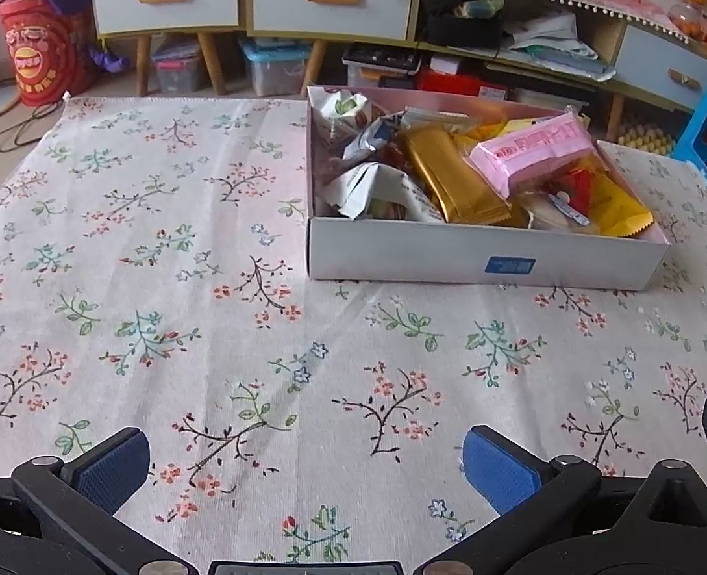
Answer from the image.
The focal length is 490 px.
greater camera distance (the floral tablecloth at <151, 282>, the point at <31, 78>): the point at <31, 78>
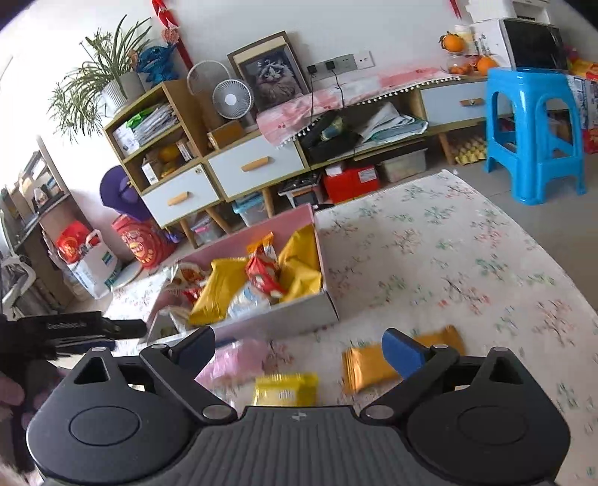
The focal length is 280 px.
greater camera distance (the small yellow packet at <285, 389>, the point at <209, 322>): the point at <209, 322>
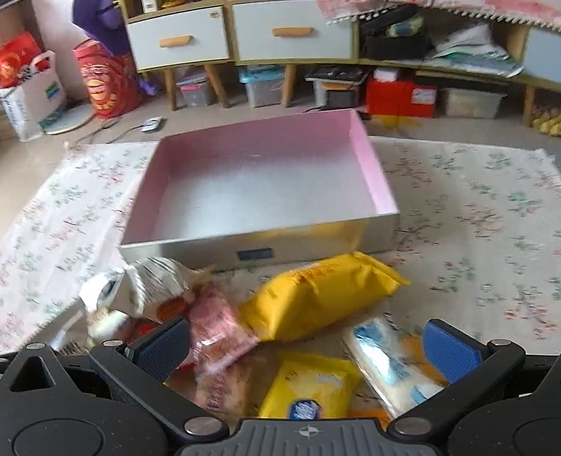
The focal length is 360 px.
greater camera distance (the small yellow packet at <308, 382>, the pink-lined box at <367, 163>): the pink-lined box
